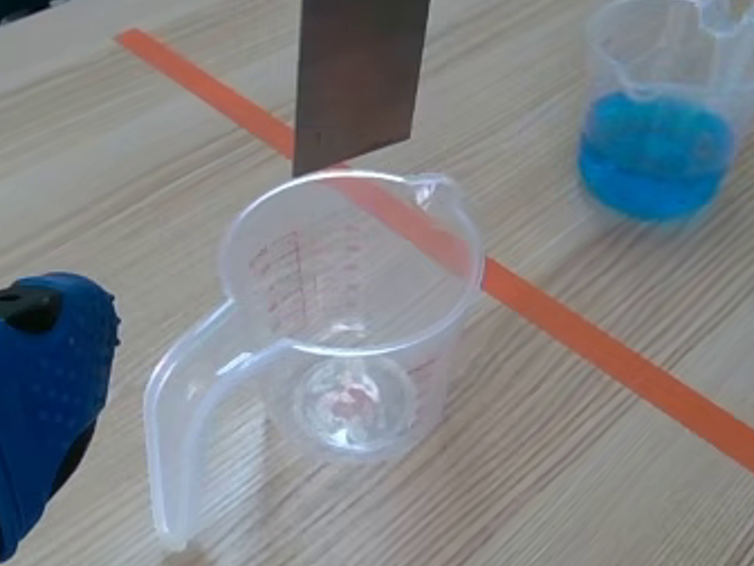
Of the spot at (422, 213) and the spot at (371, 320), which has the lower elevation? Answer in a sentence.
The spot at (371, 320) is lower.
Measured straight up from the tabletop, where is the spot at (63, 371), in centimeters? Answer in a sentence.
It's 22.2 cm up.
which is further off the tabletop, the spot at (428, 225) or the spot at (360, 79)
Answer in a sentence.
The spot at (360, 79) is higher.
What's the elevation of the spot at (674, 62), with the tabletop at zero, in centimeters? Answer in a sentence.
It's 5.4 cm up.
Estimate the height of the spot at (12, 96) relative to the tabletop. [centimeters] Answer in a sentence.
Its height is 0.0 cm.
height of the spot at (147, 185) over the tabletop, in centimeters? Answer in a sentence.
Its height is 0.0 cm.
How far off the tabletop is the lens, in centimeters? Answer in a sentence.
The camera is at 30.0 cm.
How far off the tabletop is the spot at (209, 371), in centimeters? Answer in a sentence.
It's 6.8 cm up.
